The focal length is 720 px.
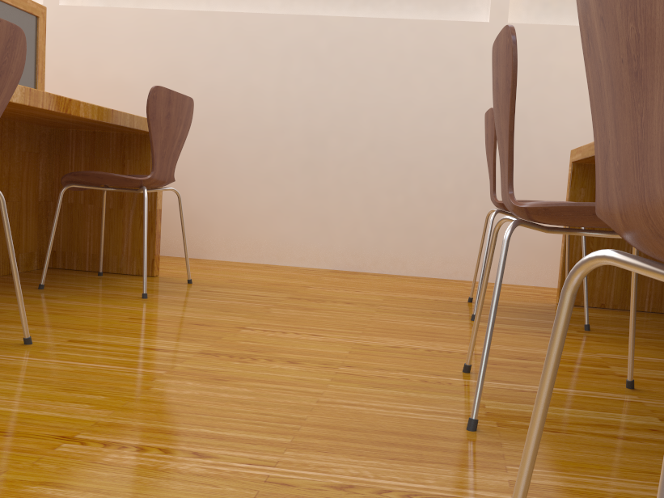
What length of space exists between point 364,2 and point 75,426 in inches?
117

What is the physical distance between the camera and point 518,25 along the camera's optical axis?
130 inches

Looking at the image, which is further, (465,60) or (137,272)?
(465,60)

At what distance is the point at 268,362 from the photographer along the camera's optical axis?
160 centimetres

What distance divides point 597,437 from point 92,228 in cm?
222

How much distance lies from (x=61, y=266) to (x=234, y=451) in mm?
2094

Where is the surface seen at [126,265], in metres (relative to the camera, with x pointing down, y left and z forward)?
(0.07, 0.81, 2.87)

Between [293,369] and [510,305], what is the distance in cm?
136

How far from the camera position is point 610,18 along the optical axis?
0.41 m

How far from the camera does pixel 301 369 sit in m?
1.56

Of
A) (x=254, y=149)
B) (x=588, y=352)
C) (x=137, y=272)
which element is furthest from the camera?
(x=254, y=149)

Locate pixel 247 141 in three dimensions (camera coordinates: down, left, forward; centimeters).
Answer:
(-52, 41, 354)

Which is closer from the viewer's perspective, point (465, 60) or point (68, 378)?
point (68, 378)

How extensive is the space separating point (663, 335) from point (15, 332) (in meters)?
1.89

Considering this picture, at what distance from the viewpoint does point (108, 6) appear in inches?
151

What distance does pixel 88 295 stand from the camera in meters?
2.34

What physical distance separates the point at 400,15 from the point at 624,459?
2898mm

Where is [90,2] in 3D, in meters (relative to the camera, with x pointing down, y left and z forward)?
(-1.29, 1.26, 3.85)

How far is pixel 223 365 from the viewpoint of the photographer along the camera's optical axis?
5.08ft

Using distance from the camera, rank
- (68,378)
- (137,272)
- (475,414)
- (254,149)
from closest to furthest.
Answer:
(475,414) → (68,378) → (137,272) → (254,149)

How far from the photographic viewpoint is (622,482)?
102cm

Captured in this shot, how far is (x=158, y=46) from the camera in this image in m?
3.58
